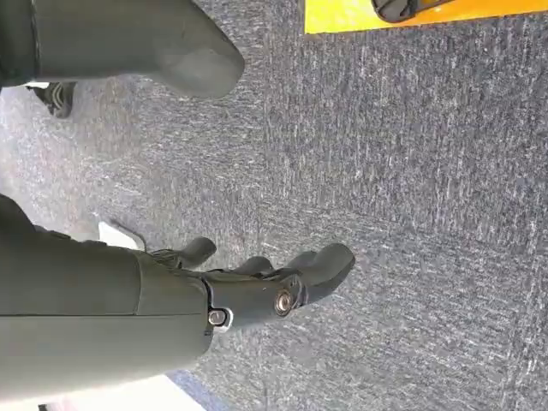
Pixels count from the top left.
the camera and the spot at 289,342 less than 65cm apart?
nope

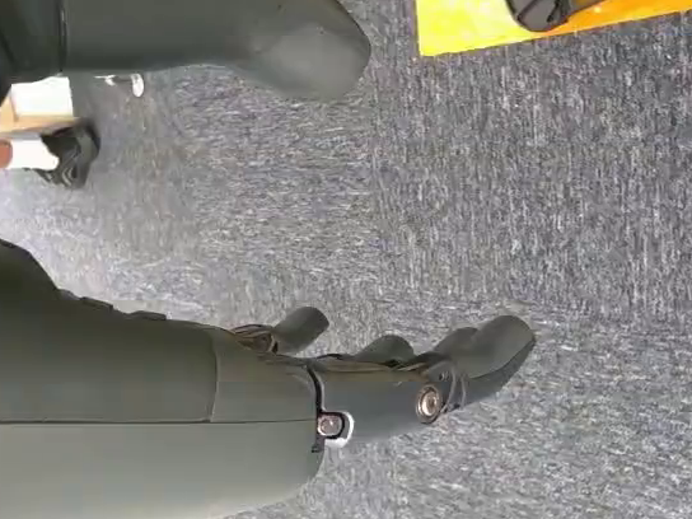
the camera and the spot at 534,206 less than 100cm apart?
yep

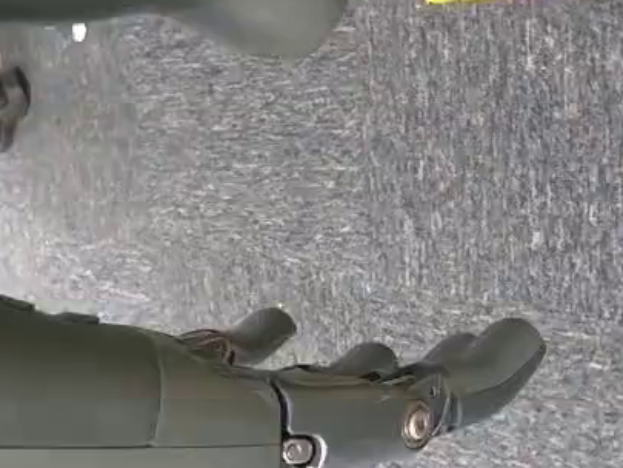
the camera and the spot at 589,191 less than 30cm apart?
nope

